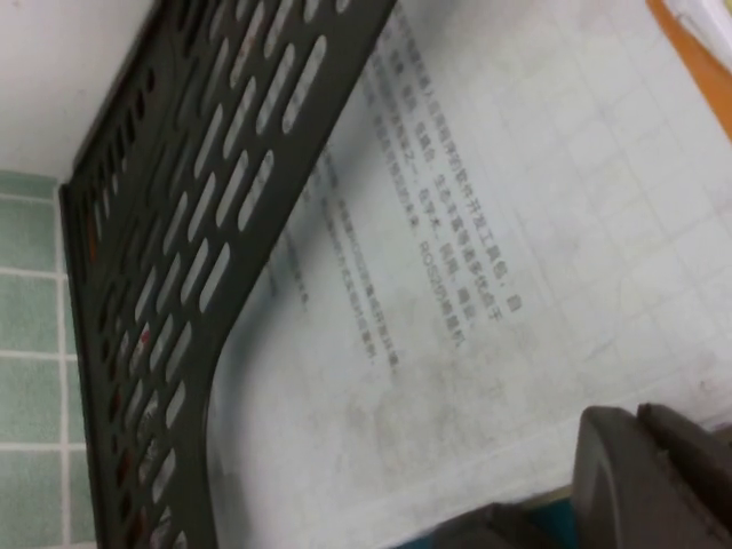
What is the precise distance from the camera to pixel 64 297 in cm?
36.4

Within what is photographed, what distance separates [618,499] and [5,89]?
328 millimetres

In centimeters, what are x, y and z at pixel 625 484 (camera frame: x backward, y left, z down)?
(-8.9, -3.3, 2.6)

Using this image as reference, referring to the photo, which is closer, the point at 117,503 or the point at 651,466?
the point at 651,466

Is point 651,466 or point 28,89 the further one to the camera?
point 28,89

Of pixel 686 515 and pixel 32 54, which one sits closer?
pixel 686 515

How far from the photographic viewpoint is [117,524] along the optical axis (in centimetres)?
26.7

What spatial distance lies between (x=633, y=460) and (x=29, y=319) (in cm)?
32.5

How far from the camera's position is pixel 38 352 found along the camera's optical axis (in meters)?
0.342

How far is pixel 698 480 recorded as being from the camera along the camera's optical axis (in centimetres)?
9.4

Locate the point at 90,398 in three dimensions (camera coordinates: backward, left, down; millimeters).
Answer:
(-300, 118, 50)

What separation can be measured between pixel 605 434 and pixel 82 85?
0.303 metres

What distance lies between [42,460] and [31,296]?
0.085 meters

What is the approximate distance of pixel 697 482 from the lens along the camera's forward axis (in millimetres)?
94

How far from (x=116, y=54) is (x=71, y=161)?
0.299 ft

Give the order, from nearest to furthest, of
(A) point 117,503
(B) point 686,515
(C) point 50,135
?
(B) point 686,515 → (A) point 117,503 → (C) point 50,135

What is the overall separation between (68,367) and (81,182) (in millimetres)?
91

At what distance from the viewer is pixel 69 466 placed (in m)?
0.323

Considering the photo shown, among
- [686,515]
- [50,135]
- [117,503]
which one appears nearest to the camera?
[686,515]

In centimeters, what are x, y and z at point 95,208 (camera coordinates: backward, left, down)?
(-32.2, 12.5, -3.4)

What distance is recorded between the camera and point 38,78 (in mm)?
320

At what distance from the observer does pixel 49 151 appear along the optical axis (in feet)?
1.224

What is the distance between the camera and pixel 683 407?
12.5cm
